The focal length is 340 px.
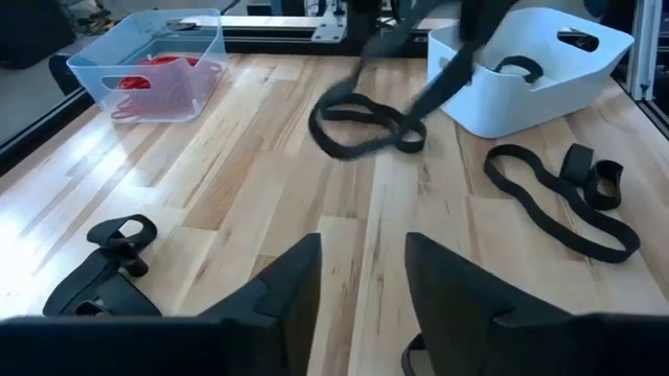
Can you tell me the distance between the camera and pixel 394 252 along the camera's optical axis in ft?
0.922

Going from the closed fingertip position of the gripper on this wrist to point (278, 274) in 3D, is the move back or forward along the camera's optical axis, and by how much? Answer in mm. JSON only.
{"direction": "back", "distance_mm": 35}

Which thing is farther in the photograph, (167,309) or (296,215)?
(296,215)

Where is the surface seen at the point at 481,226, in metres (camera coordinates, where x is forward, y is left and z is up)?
(0.296, -0.127, -0.031)

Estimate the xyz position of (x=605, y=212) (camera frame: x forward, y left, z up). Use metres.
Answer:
(0.300, -0.241, -0.020)

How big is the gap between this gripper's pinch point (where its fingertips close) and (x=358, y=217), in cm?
20.0

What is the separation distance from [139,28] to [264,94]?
0.235 m

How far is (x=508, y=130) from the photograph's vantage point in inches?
14.86

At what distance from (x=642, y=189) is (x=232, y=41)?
1.954ft

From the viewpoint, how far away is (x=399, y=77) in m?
0.496

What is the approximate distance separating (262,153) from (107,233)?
0.172m

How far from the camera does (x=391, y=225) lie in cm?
30.1

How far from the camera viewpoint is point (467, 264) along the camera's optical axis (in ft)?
0.266

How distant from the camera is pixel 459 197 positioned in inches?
12.63

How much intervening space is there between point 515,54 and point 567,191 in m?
0.249

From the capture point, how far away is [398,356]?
0.222 meters

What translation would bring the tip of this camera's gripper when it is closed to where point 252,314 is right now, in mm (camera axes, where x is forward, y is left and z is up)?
(-52, 24, -2)

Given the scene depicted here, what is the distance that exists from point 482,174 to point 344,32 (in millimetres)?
361

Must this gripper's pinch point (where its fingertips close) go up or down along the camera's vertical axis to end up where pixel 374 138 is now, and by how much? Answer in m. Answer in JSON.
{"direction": "up", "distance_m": 0.079}

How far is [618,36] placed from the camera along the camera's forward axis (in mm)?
379

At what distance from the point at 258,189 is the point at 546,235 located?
265 mm

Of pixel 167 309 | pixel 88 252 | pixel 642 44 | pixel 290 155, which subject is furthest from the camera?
pixel 642 44

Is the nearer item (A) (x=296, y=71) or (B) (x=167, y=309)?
(B) (x=167, y=309)

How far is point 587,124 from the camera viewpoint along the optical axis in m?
0.394

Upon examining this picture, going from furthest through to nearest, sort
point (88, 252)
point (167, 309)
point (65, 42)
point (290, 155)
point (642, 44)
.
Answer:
1. point (65, 42)
2. point (642, 44)
3. point (290, 155)
4. point (88, 252)
5. point (167, 309)

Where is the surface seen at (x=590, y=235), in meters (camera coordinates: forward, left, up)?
(0.284, -0.215, -0.038)

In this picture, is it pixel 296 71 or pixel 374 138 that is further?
pixel 296 71
